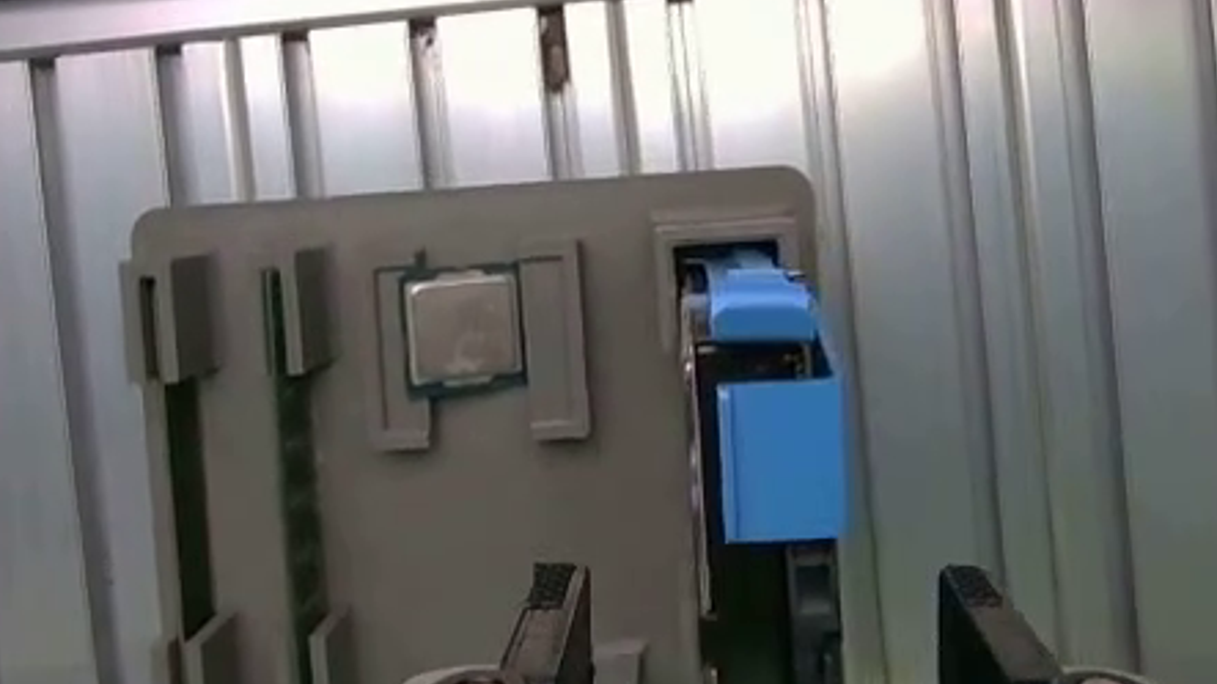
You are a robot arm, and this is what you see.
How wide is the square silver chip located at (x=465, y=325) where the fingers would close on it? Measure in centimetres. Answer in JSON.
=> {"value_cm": 3.3}
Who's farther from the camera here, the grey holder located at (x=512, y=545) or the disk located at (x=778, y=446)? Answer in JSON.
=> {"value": "grey holder"}
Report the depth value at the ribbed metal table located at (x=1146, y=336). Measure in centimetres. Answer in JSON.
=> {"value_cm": 33.7}
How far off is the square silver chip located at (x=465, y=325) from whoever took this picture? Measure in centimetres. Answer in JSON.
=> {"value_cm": 32.0}
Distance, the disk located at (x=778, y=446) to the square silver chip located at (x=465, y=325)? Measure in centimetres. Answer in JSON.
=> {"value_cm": 16.6}
